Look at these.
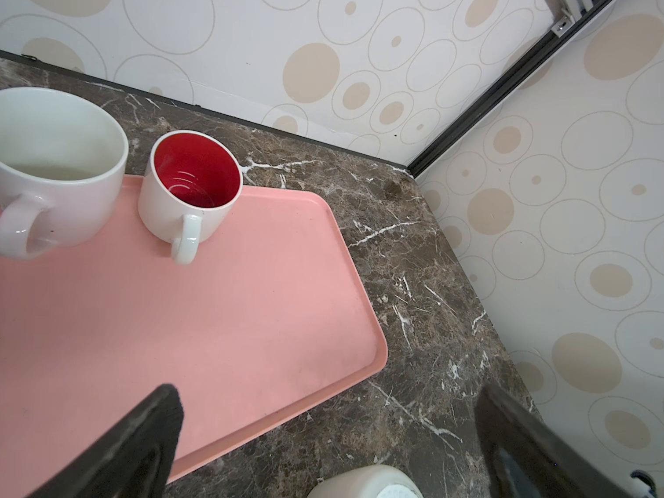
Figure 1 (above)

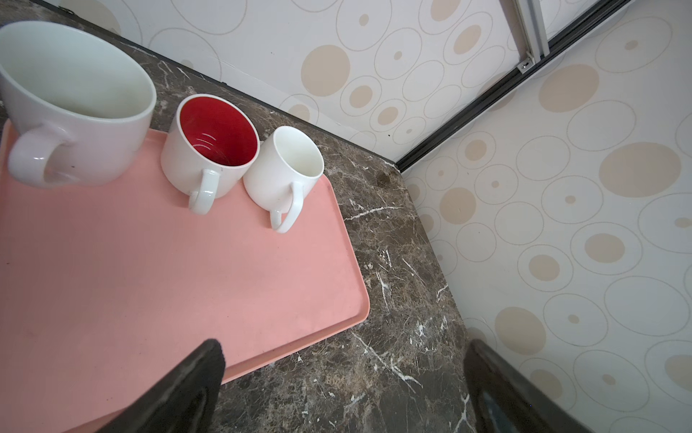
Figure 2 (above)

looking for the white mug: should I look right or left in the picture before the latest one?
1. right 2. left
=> 2
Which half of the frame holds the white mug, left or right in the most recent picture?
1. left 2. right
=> 1
